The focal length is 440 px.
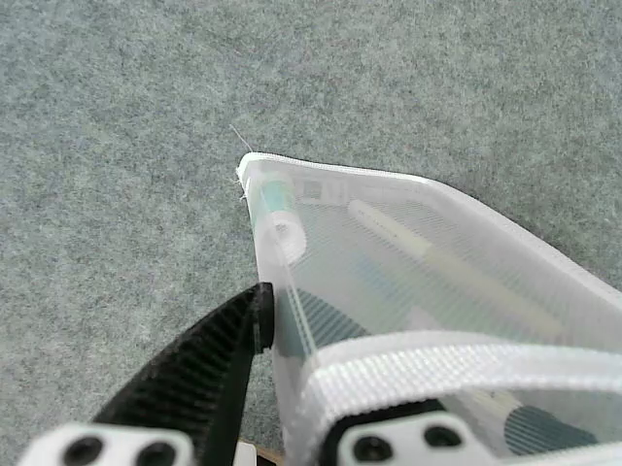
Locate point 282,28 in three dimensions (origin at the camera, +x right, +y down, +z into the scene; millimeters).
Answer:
(-11, -123, 272)

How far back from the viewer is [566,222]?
299mm

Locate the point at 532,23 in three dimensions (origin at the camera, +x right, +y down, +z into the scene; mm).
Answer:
(153, -136, 293)

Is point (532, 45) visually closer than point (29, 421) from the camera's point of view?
No

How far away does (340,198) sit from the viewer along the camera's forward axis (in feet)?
0.865

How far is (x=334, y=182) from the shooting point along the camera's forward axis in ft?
0.873

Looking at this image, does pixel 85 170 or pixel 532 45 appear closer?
pixel 85 170

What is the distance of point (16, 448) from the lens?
0.842 feet

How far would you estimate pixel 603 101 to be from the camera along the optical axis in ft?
0.988

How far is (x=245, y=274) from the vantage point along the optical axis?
273mm

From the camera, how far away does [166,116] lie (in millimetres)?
265

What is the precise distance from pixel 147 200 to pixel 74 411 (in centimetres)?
13.1

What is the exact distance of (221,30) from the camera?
10.55 inches

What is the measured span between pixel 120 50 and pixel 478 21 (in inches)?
8.85

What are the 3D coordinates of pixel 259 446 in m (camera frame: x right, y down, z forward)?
(-0.026, 0.136, 0.277)

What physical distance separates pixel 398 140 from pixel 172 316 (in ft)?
0.586

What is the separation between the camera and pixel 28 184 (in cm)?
25.6

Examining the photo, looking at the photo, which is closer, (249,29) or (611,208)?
(249,29)

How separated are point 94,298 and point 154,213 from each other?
61 mm

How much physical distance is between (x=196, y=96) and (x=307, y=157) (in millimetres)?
76

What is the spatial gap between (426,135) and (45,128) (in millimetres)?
230
